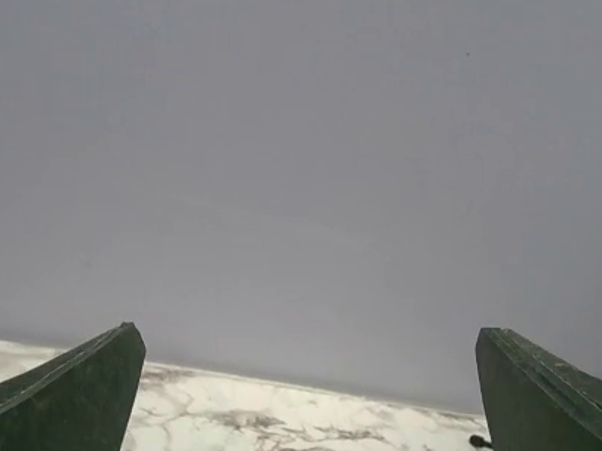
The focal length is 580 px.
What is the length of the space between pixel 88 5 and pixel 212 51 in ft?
0.406

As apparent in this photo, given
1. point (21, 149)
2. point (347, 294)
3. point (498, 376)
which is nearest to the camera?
point (498, 376)

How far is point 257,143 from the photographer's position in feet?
2.206

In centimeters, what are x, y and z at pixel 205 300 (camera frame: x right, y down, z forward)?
(-12.3, 9.8, 75.4)

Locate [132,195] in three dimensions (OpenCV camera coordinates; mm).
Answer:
(-192, -34, 683)

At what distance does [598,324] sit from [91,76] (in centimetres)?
77.1

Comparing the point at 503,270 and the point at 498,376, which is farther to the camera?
the point at 503,270

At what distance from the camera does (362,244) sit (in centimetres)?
74.6

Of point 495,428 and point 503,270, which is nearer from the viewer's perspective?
point 495,428

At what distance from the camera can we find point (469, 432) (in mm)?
846

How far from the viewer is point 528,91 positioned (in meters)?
0.683

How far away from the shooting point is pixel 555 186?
0.742 m

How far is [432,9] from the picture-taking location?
2.072ft

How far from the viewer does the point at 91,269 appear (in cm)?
71.7

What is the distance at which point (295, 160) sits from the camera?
68.7 centimetres

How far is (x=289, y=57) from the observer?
0.636 meters

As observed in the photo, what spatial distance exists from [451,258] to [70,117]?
49.1 centimetres

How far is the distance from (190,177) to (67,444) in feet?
1.922

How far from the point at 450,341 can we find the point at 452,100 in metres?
0.354

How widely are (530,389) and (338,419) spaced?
72.1 cm

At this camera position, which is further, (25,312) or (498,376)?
(25,312)

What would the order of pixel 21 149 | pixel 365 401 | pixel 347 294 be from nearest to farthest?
pixel 21 149
pixel 347 294
pixel 365 401

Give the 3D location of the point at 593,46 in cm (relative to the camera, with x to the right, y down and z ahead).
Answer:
(34.1, -20.8, 67.0)
